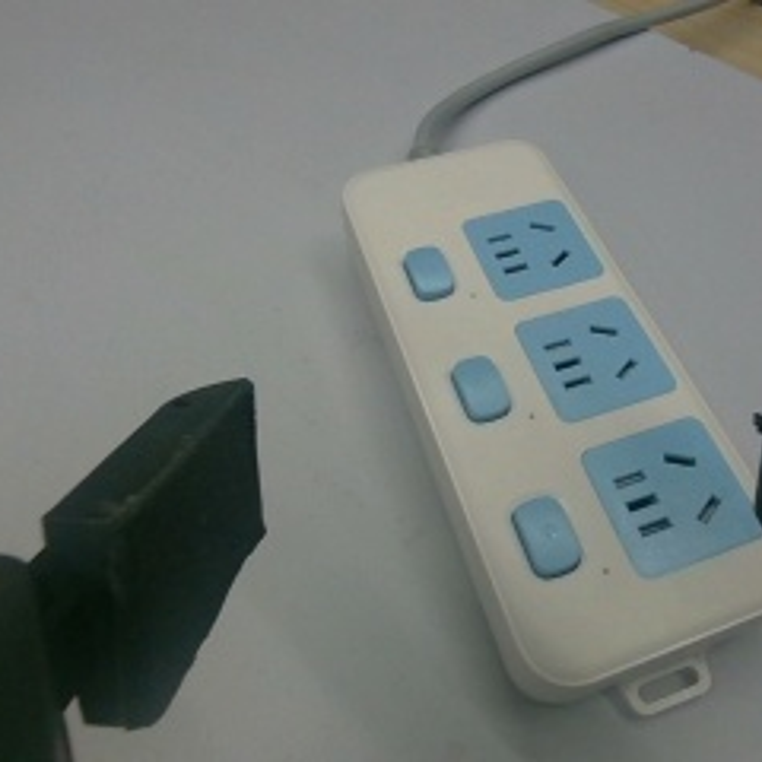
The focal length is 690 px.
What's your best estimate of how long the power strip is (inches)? About 6.8 inches
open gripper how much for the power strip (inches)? About 2.8 inches
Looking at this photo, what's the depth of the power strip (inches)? About 6.9 inches
